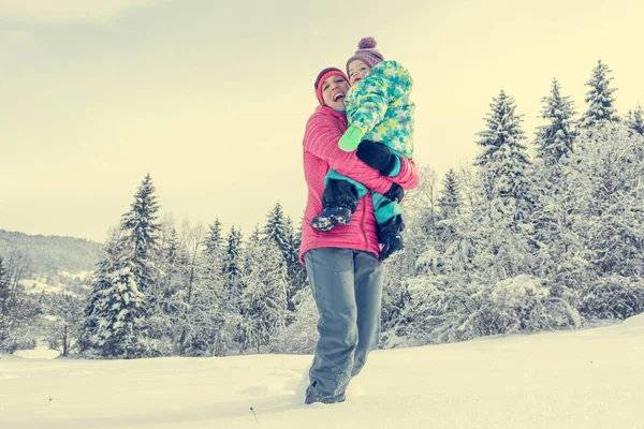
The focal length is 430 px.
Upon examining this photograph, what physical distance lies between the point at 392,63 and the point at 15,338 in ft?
151

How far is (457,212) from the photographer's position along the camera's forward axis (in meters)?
18.2

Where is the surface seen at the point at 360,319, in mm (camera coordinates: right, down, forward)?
(201, 552, 2281)

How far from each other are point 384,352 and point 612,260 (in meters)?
13.6

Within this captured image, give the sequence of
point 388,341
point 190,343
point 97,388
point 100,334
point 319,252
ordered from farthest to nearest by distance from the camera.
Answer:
1. point 190,343
2. point 100,334
3. point 388,341
4. point 97,388
5. point 319,252

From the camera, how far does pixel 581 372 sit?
2.39 metres

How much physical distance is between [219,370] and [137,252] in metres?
24.5

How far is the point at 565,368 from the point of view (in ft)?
8.67

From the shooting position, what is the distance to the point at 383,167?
2164mm

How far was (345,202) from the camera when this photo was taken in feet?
6.84

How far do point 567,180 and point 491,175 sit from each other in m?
2.64

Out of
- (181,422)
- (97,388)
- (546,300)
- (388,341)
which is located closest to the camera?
(181,422)

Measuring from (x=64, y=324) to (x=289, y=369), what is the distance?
43.2 meters

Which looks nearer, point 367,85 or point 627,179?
point 367,85

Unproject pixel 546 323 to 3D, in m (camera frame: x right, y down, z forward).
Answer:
(6.33, 3.07, 12.19)

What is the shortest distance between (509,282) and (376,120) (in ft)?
36.5

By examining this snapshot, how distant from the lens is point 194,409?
78.1 inches

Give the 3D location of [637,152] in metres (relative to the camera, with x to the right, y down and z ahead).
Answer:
(11.50, -2.25, 15.80)

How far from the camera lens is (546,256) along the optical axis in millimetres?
13094

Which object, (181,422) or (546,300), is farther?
(546,300)

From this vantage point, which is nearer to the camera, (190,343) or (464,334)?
(464,334)

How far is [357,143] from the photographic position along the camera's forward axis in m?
1.98

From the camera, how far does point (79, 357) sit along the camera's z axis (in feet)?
81.0
